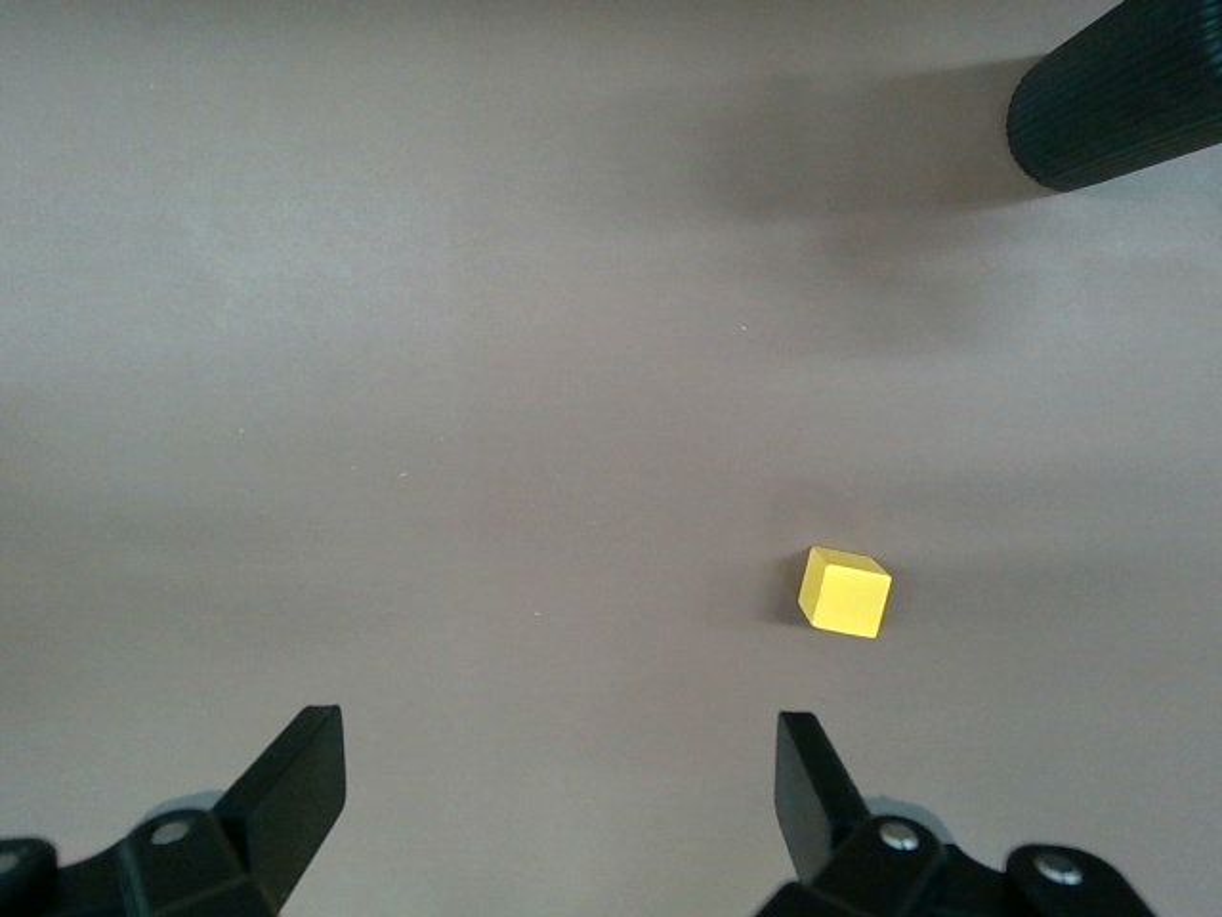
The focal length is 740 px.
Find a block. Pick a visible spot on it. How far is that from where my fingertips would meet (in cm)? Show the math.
Where the fingertips would meet: pixel (567, 730), depth: about 16.4 cm
Block: pixel (842, 597), depth: about 53.2 cm
Ahead = object depth - fingertip depth = 53.2 - 16.4 = 36.8 cm
Right of the fingertips: about 17.5 cm
Down from the fingertips: about 3.8 cm
Total distance = sqrt(ahead^2 + right^2 + down^2) = sqrt(36.8^2 + 17.5^2 + 3.8^2) = 40.9 cm
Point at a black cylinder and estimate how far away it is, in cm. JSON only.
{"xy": [1127, 96], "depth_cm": 40.0}
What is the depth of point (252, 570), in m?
0.591
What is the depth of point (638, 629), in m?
0.590
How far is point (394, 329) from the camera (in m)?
0.555
